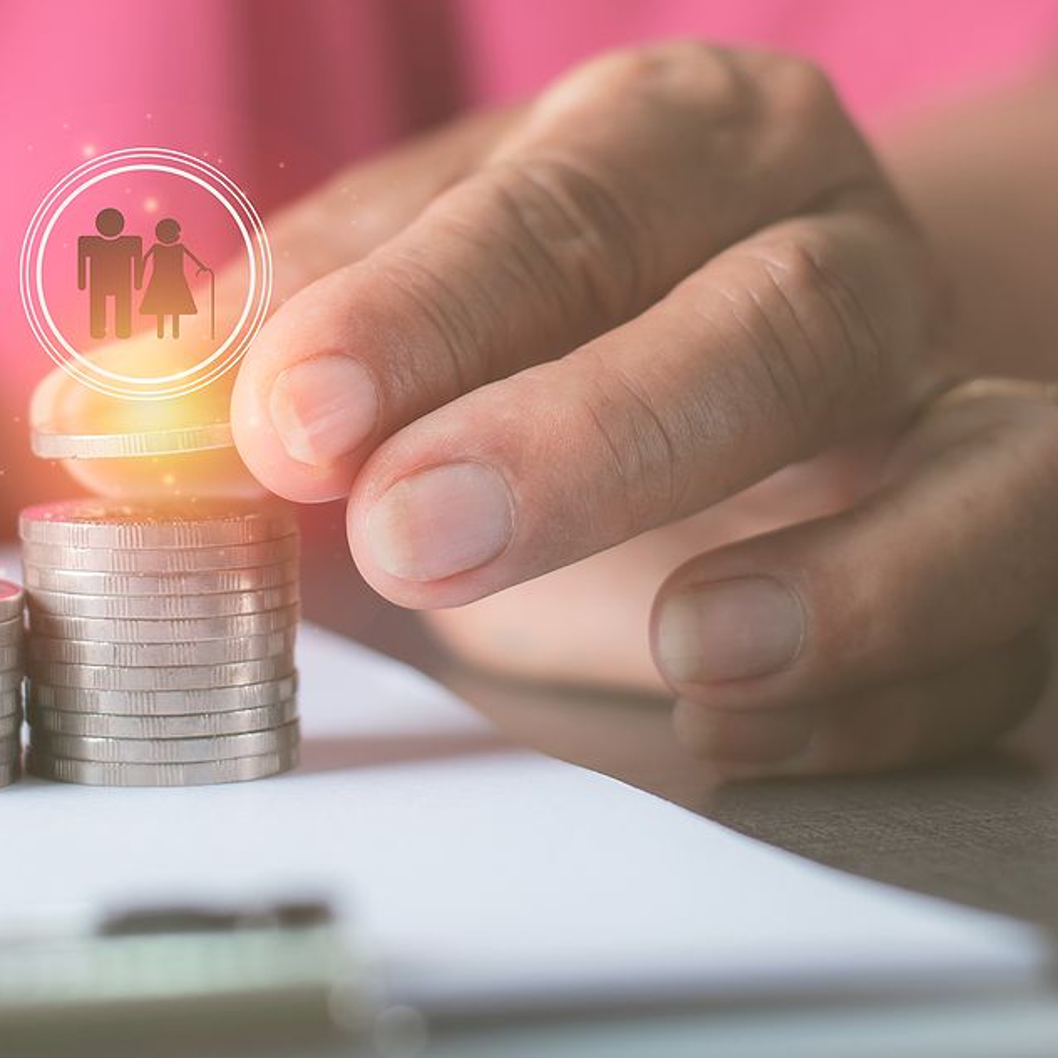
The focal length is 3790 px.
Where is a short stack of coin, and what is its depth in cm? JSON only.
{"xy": [161, 641], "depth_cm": 32.5}
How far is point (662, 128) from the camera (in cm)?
36.2
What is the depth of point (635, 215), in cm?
35.2
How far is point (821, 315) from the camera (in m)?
0.34
